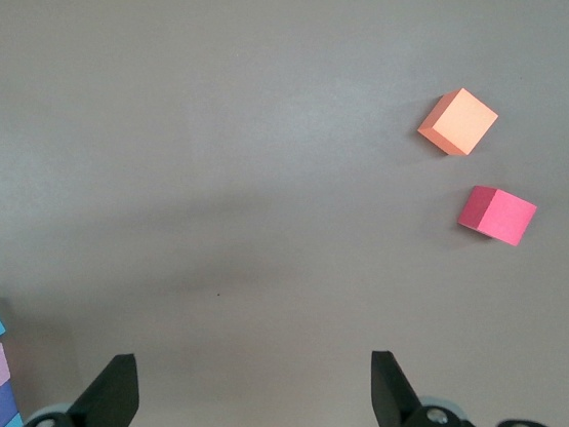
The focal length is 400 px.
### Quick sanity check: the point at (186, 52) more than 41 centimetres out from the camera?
Yep.

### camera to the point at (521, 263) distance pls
60 centimetres.

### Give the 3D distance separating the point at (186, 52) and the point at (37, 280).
40 centimetres.

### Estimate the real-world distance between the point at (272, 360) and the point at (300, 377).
5 centimetres.

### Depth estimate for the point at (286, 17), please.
54 centimetres.

